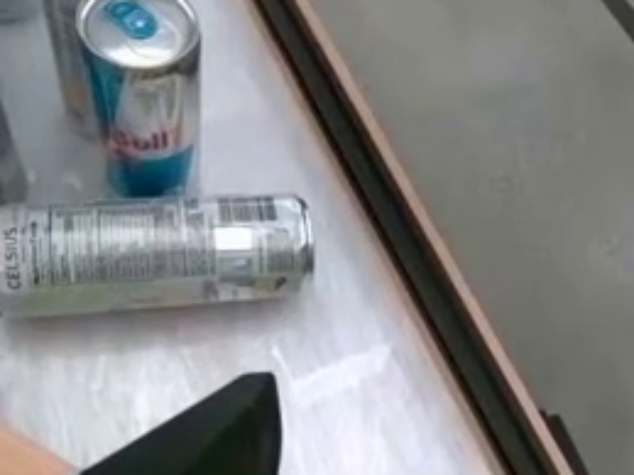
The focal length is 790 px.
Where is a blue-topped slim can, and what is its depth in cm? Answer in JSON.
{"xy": [143, 86], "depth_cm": 34.7}
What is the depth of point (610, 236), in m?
1.61
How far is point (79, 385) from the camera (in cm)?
40.1
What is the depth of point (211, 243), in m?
0.40
